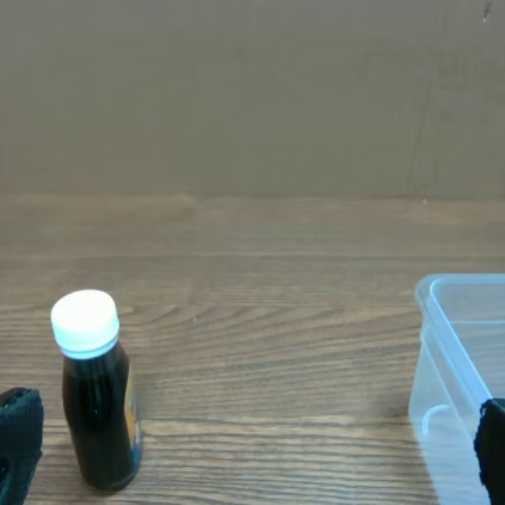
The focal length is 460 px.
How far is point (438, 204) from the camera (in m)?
0.61
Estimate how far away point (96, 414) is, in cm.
22.0
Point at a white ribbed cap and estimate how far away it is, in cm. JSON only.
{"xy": [83, 313], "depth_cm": 21.4}
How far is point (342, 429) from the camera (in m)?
0.29
